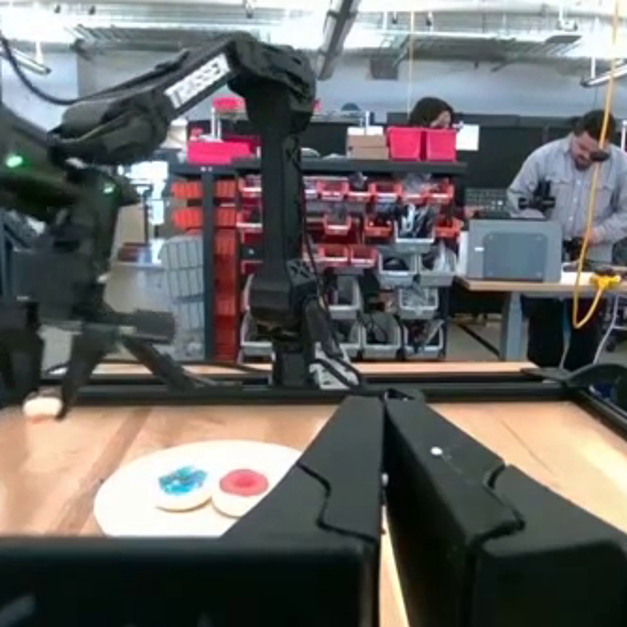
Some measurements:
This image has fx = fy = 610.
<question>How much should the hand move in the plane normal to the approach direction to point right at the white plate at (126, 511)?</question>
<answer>6.6 inches left, 10.9 inches down</answer>
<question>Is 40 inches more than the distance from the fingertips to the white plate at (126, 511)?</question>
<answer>yep</answer>
